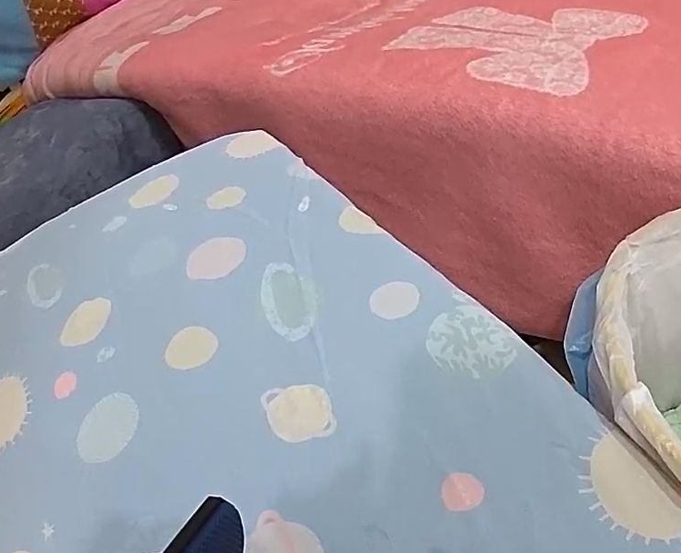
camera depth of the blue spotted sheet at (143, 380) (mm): 317
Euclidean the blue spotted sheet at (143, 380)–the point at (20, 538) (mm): 122
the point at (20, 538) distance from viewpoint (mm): 250
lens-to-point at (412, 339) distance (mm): 298
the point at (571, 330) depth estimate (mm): 301
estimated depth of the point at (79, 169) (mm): 709
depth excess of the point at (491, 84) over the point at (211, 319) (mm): 85
